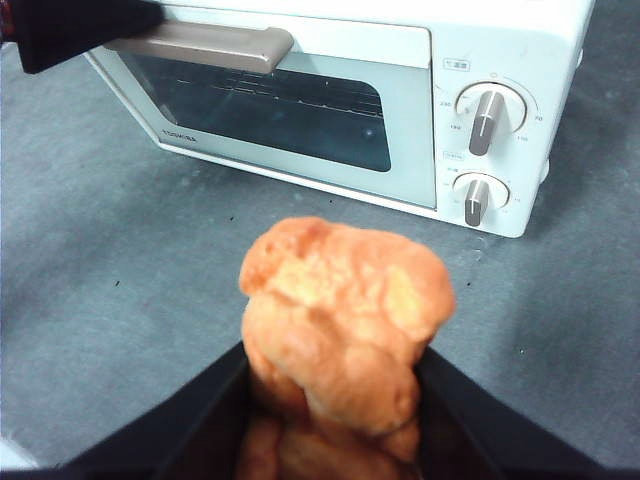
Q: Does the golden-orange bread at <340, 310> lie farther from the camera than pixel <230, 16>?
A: No.
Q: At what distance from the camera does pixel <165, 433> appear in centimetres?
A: Looks like 7.5 cm.
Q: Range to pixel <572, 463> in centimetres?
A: Maybe 6.7 cm.
